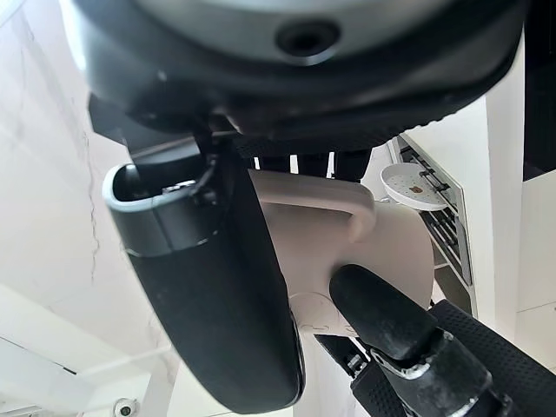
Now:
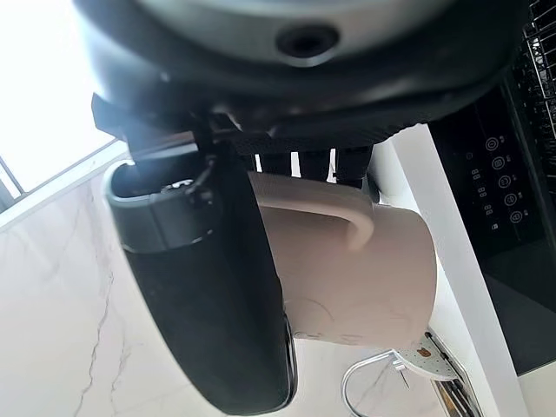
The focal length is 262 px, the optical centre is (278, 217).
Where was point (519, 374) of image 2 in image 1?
[523, 182]
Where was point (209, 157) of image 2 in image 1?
on the gripper
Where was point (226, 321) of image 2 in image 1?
on the gripper
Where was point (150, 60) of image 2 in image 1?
on the gripper
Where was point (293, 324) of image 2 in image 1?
moved
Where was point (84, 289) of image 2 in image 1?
[61, 155]
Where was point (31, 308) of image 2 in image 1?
[12, 180]
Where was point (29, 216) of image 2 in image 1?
out of view
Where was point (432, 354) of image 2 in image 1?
[426, 188]
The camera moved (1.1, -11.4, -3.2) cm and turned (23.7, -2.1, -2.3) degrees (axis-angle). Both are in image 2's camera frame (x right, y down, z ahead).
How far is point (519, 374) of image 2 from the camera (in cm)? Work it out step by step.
In image 1: (523, 182)
Lens distortion: small
Without the rotation = (523, 182) rotated by (-23.7, 2.1, 2.3) degrees = (551, 304)
Parallax in y = 304 − 374 = -70 px
Pixels from centre = 304 − 217 = 87 px
Depth = (focal length × move down − pixels from centre × move ahead) ÷ parallax = (262 × (-11.4) − 87 × (-3.2)) ÷ (-70) = (-2986.8 − (-278.4)) ÷ (-70) = -2708.4 ÷ (-70) = 38.7 cm
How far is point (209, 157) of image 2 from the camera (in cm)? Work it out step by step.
In image 1: it moves with the camera, so can't triangulate
Depth ≈ 6.0 cm
